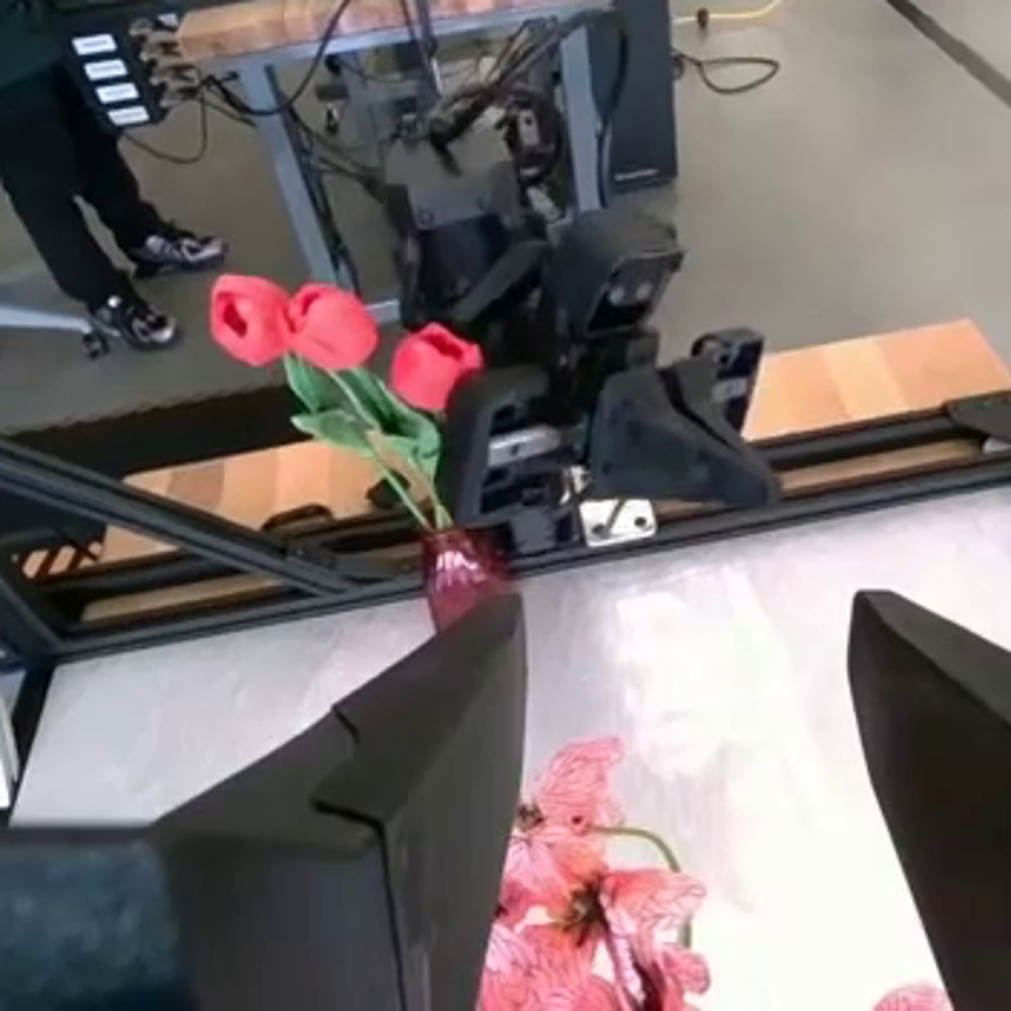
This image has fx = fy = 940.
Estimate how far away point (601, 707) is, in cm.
59.0
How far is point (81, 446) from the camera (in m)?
2.104
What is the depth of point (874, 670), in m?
0.099
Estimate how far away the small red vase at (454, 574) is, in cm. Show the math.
True span ~ 5.0 cm
Edge pixels: (426, 584), (500, 559)
Apparent span = sqrt((500 - 426)**2 + (584 - 559)**2) = 78 px
Depth = focal length * true span / apparent span = 940 * 5.0 / 78 = 60.3 cm
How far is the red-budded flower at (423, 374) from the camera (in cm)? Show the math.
True span ~ 3.6 cm
Edge pixels: (403, 396), (458, 337)
Apparent span = sqrt((458 - 403)**2 + (396 - 337)**2) = 81 px
Depth = focal length * true span / apparent span = 940 * 3.6 / 81 = 41.8 cm
